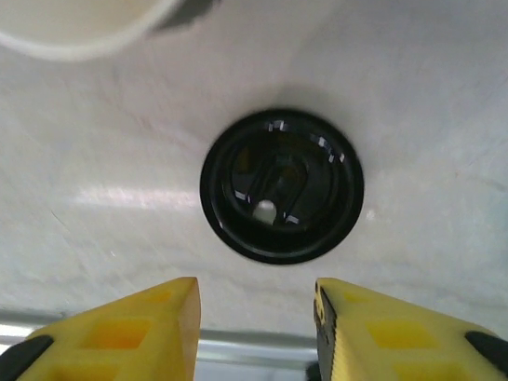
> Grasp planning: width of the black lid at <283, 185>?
Roughly 8.9 centimetres
